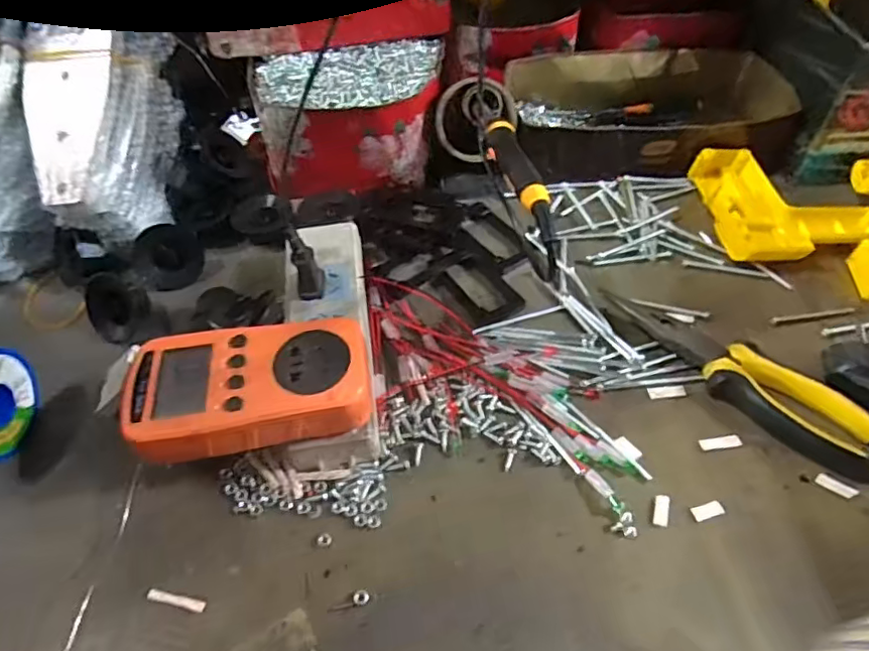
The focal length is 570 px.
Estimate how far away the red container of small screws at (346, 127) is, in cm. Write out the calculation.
Opposite edges: (250, 88), (439, 88)
True size ≈ 16.5 cm
Apparent size = 439 − 250 = 189 px
Distance = focal length × true size ÷ apparent size = 570 × 16.5 ÷ 189 = 49.8 cm
